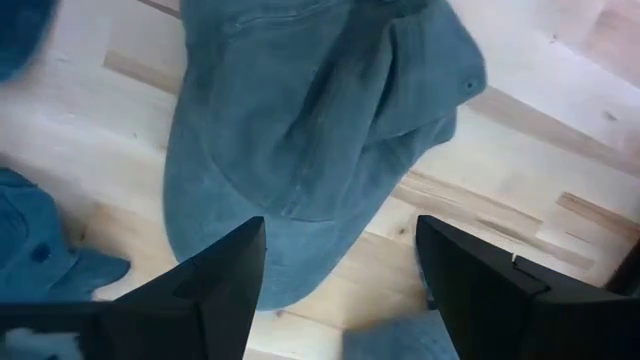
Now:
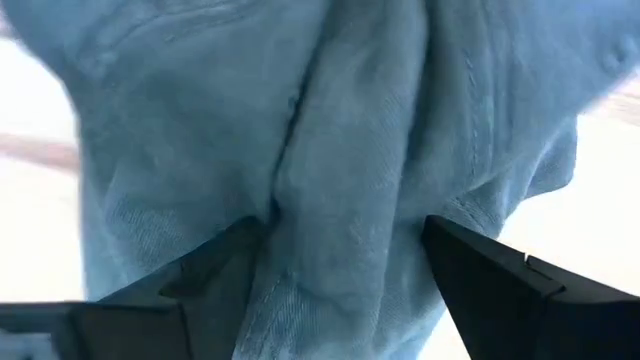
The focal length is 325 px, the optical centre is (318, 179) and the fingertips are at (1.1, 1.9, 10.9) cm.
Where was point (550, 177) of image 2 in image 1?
[443, 134]
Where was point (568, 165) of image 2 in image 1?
[452, 128]
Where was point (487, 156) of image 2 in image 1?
[407, 121]
